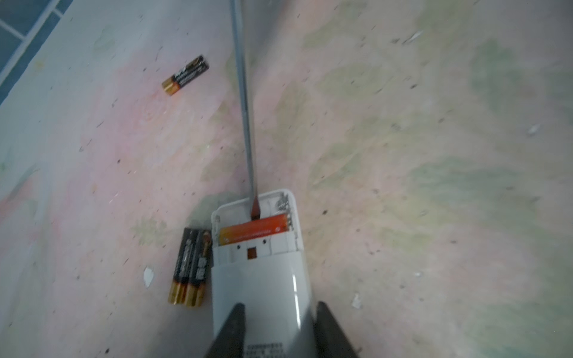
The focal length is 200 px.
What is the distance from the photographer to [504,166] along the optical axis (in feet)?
0.314

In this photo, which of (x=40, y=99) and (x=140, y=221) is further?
(x=40, y=99)

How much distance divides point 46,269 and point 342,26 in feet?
1.019

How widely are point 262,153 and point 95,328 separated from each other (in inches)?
6.73

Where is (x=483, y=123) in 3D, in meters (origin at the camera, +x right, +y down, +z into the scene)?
(0.105, -0.035, 0.103)

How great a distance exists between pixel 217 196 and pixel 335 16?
0.151 m

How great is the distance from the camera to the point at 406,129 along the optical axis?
0.372 ft

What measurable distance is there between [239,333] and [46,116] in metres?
0.353

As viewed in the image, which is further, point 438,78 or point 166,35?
point 166,35

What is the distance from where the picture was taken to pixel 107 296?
0.493 feet

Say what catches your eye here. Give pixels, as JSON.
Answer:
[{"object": "remote control", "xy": [260, 279]}, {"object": "orange battery", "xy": [254, 229]}]

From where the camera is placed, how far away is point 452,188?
0.328ft

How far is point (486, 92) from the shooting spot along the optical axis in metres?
0.106

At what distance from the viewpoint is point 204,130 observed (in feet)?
0.527

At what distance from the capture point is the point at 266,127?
0.143 meters

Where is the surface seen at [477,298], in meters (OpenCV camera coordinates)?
(0.087, 0.042, 0.087)

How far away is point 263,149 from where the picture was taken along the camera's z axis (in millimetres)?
139
